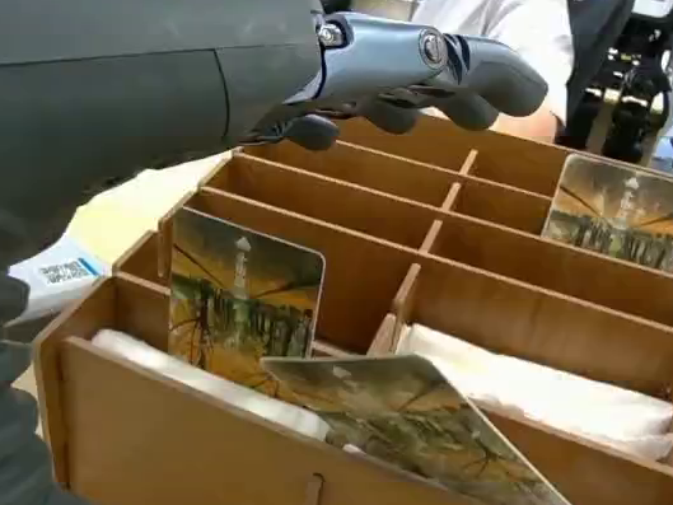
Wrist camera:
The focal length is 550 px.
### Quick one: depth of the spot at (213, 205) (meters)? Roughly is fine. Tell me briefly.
I'd estimate 0.22 m.

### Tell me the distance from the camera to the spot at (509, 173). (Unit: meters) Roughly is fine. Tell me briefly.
0.25 m from the camera.

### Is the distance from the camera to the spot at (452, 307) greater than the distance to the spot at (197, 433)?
Yep.

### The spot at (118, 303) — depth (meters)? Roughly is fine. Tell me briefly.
Around 0.20 m.

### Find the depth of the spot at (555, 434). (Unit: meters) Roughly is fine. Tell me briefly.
Roughly 0.15 m from the viewpoint.

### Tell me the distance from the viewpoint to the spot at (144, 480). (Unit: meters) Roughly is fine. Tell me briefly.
Maybe 0.19 m.

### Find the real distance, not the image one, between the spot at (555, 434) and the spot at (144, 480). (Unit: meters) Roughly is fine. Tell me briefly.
Approximately 0.13 m.

